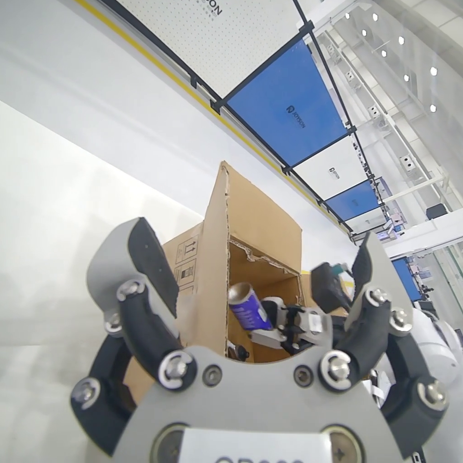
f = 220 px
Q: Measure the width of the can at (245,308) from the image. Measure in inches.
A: about 1.7 in
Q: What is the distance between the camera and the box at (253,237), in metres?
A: about 0.409 m
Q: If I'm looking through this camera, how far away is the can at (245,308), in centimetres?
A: about 31.8 cm
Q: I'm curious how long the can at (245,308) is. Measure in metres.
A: about 0.080 m
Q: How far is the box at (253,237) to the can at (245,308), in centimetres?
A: about 13.5 cm
